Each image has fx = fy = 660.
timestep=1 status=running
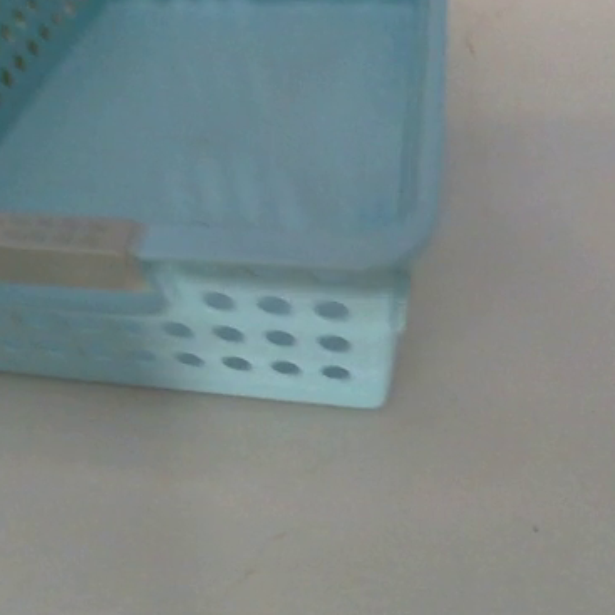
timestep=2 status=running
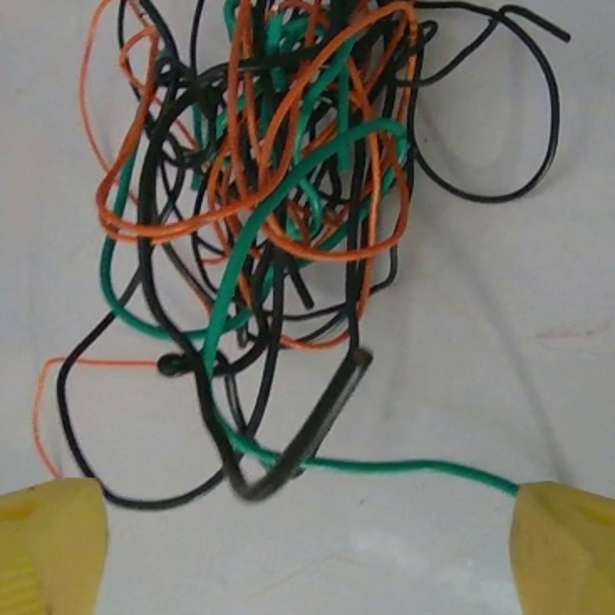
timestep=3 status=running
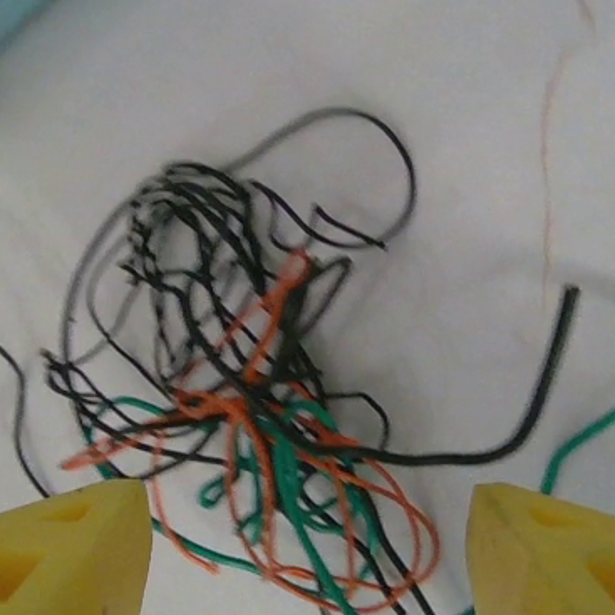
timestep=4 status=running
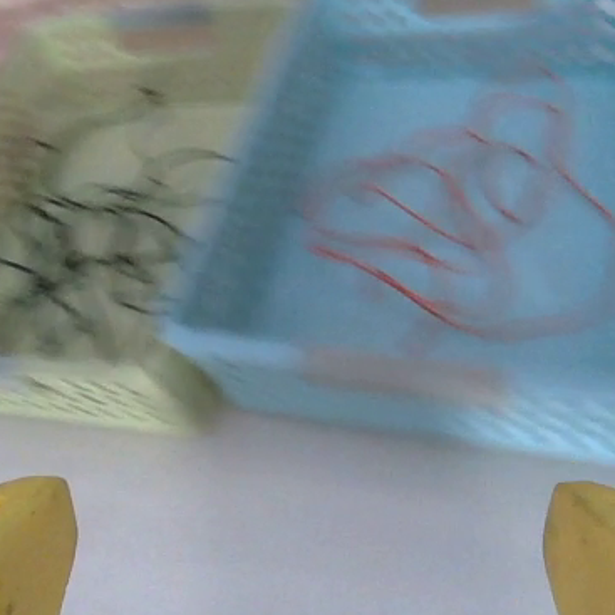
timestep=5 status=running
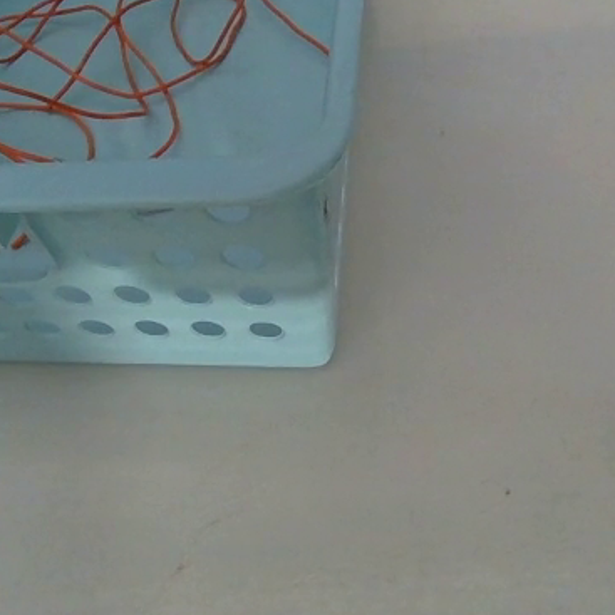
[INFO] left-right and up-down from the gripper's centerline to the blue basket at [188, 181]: left: 2 cm and up: 4 cm
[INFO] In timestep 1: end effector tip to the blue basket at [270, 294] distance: 7 cm
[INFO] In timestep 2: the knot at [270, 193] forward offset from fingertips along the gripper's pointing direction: 7 cm
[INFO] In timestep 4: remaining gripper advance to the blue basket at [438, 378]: 13 cm
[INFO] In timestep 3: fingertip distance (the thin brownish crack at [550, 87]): 14 cm
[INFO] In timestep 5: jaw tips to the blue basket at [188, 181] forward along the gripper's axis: 4 cm
